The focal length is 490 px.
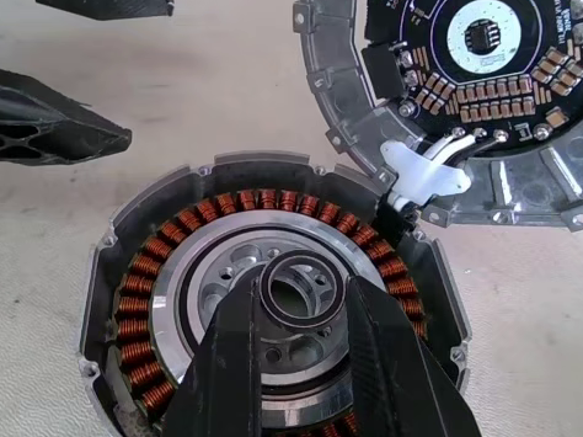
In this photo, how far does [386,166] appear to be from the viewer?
0.416 feet

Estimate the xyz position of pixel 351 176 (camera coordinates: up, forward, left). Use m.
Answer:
(0.011, 0.133, -0.016)

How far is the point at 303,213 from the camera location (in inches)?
5.01

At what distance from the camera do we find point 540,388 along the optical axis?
5.39 inches

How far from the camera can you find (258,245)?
115 mm

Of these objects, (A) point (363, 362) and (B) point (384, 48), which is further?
(B) point (384, 48)

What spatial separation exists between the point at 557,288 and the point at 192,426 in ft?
0.445

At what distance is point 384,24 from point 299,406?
88mm

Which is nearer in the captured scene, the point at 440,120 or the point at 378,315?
the point at 378,315

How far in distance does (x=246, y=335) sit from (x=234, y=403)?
14 mm

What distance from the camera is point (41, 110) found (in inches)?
4.17

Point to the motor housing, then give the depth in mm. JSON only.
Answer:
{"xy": [138, 298], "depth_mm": 109}

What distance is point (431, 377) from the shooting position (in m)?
0.072

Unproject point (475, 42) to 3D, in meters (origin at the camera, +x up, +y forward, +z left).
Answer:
(0.038, 0.108, -0.040)

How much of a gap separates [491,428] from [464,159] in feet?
0.234

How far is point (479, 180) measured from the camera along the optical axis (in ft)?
0.386

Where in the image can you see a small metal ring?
(297, 260)

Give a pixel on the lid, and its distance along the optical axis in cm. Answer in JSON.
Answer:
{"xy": [354, 112], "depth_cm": 12.6}

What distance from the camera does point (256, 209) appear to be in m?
0.126
